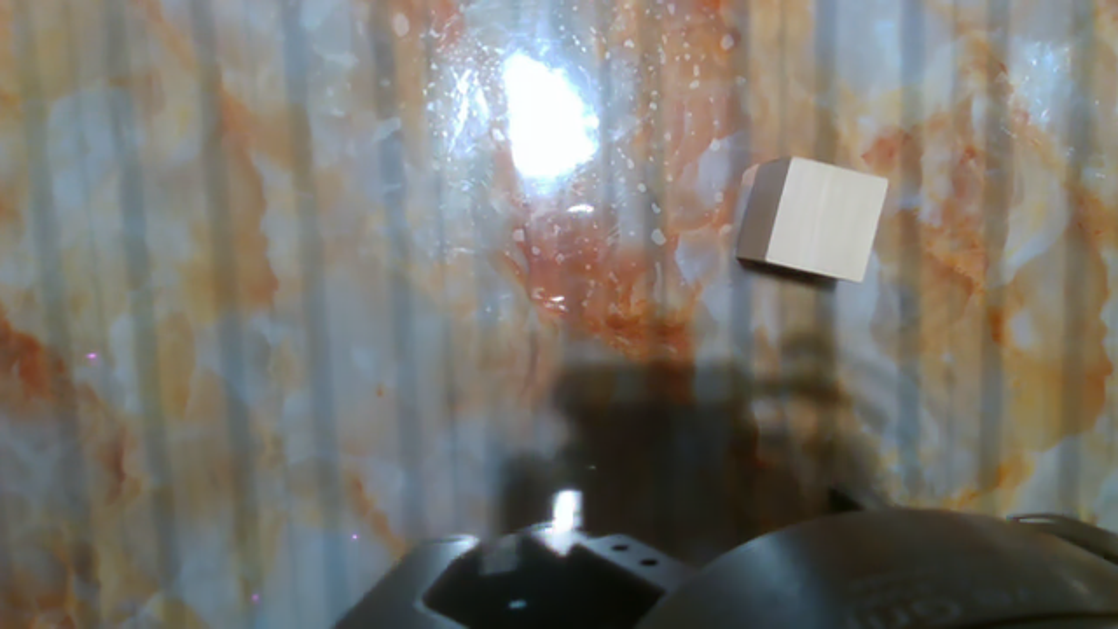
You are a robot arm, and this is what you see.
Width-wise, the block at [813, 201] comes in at 51mm.
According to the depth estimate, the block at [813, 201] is 370mm from the camera.
